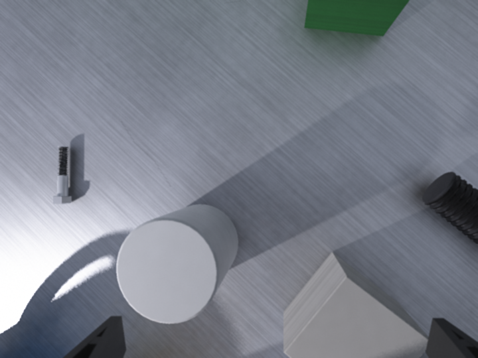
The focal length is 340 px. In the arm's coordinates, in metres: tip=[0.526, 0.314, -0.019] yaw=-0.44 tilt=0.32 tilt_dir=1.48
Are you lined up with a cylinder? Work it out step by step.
Cylinder: pixel (176, 262)
Where the gripper would land: (278, 270)
Offset right in the image ≈ -0.039 m
Offset up in the image ≈ 0.019 m
Image right, in the arm's axes = (cos(yaw), sin(yaw)) = (cos(-0.44), sin(-0.44)) = (0.905, -0.426)
Image up, in the arm's axes = (-sin(yaw), cos(yaw)) = (0.426, 0.905)
Move = offset right × image right + offset up × image up = -0.039 × (0.905, -0.426) + 0.019 × (0.426, 0.905) = (-0.027, 0.034) m
Target = tip + move = (0.526, 0.314) + (-0.027, 0.034) = (0.499, 0.348) m
Distance to move = √((-0.027)² + 0.034²) = 0.043 m
Lined up (within 0.02 m)? 0.043 ≥ 0.02, so no
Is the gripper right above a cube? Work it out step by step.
Cube: pixel (348, 319)
Where the gripper would land: (278, 270)
Offset right in the image ≈ 0.031 m
Offset up in the image ≈ -0.007 m
Image right, in the arm's axes = (cos(yaw), sin(yaw)) = (cos(-0.44), sin(-0.44)) = (0.905, -0.426)
Image up, in the arm's axes = (-sin(yaw), cos(yaw)) = (0.426, 0.905)
Move = offset right × image right + offset up × image up = 0.031 × (0.905, -0.426) + (-0.007) × (0.426, 0.905) = (0.025, -0.020) m
Target = tip + move = (0.526, 0.314) + (0.025, -0.020) = (0.551, 0.294) m
Distance to move = √(0.025² + (-0.020)²) = 0.032 m
Lined up (within 0.02 m)? 0.032 ≥ 0.02, so no
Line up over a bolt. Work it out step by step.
Bolt: pixel (62, 178)
Where the gripper would land: (278, 270)
Offset right in the image ≈ -0.123 m
Offset up in the image ≈ 0.052 m
Image right, in the arm's axes = (cos(yaw), sin(yaw)) = (cos(-0.44), sin(-0.44)) = (0.905, -0.426)
Image up, in the arm's axes = (-sin(yaw), cos(yaw)) = (0.426, 0.905)
Move = offset right × image right + offset up × image up = -0.123 × (0.905, -0.426) + 0.052 × (0.426, 0.905) = (-0.089, 0.099) m
Target = tip + move = (0.526, 0.314) + (-0.089, 0.099) = (0.437, 0.413) m
Distance to move = √((-0.089)² + 0.099²) = 0.133 m
Already lined up (within 0.02 m)? 0.133 ≥ 0.02, so no
